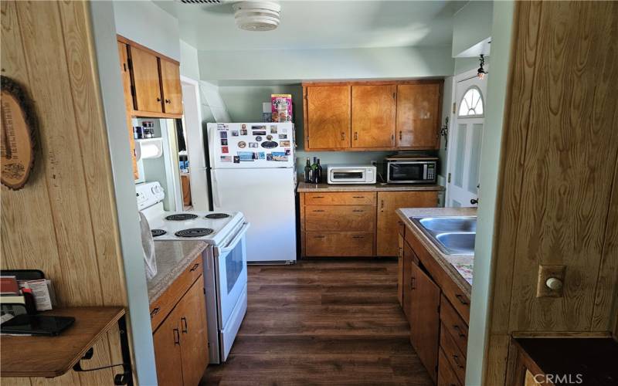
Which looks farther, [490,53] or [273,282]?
[273,282]

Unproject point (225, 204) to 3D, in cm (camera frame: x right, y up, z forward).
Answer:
(-94, -13, 380)

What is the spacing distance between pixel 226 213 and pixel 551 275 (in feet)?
7.49

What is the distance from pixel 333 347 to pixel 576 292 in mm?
1768

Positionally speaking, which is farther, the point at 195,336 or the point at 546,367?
the point at 195,336

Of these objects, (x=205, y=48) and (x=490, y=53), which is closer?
(x=490, y=53)

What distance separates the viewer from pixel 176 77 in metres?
2.52

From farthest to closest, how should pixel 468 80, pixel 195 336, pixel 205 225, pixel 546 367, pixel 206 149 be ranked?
pixel 206 149
pixel 468 80
pixel 205 225
pixel 195 336
pixel 546 367

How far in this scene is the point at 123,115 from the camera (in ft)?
3.55

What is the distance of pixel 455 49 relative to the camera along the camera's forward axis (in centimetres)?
235

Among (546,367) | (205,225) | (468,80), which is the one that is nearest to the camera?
(546,367)

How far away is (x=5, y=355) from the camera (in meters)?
0.89

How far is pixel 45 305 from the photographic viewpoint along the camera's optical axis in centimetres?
106

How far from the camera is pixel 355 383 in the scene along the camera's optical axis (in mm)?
2121

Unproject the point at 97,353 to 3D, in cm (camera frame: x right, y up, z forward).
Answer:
(-70, -53, 113)

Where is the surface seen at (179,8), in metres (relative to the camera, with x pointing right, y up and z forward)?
(-0.87, 1.24, 2.30)

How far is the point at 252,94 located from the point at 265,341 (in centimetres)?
292

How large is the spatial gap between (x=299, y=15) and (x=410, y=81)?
5.87 feet

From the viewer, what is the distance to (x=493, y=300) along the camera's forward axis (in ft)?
3.40

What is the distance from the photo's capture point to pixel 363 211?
391 cm

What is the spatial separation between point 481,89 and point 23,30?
9.81 ft

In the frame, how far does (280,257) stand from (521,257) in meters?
3.12

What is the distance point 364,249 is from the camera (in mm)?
3988
